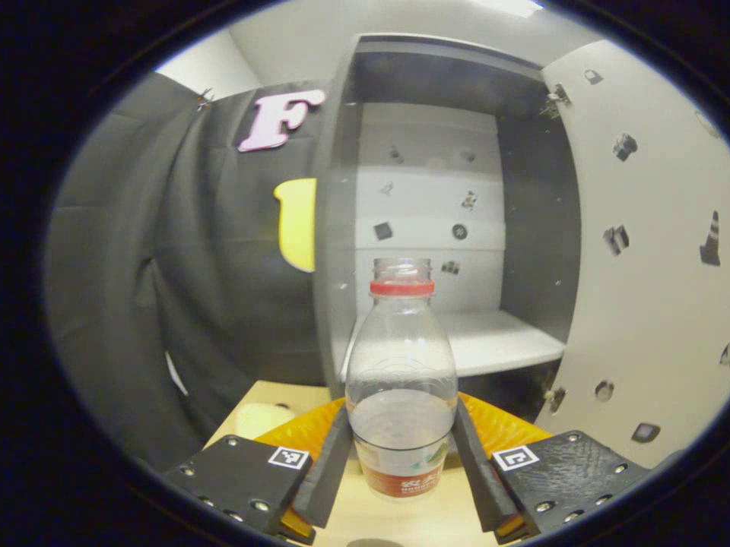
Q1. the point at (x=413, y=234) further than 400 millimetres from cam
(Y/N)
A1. Y

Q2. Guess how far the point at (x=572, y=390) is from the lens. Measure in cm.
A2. That's 22.8 centimetres.

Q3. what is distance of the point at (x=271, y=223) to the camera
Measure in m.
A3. Maybe 0.665 metres.

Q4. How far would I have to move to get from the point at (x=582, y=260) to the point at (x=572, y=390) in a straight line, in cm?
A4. 23.5 centimetres

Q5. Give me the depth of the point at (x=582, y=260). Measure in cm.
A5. It's about 25.3 centimetres away.

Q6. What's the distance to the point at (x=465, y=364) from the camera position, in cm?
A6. Looks like 29.7 centimetres.

